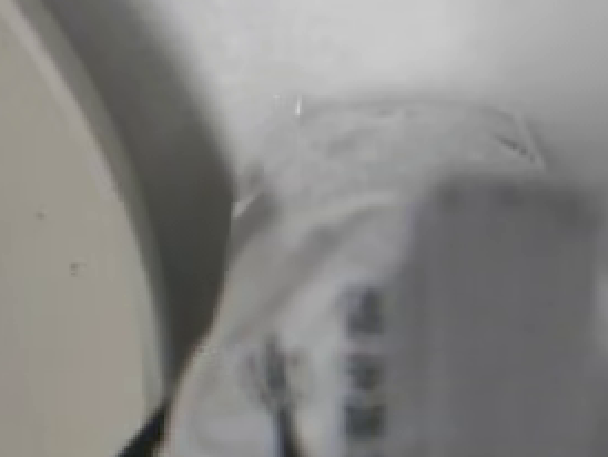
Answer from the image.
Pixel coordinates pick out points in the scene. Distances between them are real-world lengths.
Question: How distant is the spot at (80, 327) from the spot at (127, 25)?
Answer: As the crow flies, the spot at (127, 25) to the spot at (80, 327) is 4.9 centimeters.

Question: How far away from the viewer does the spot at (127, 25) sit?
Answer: The spot at (127, 25) has a depth from the camera of 18.0 centimeters.

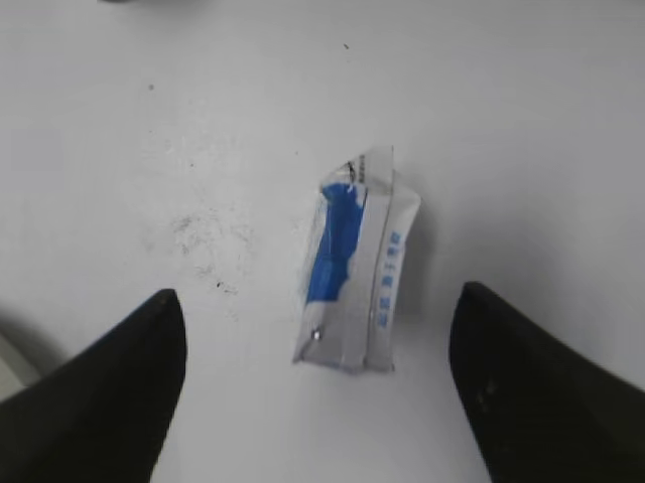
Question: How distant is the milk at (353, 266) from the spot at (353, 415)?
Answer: As the crow flies, the spot at (353, 415) to the milk at (353, 266) is 12.4 centimeters.

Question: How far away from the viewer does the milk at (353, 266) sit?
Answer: The milk at (353, 266) has a depth from the camera of 16.6 centimeters.

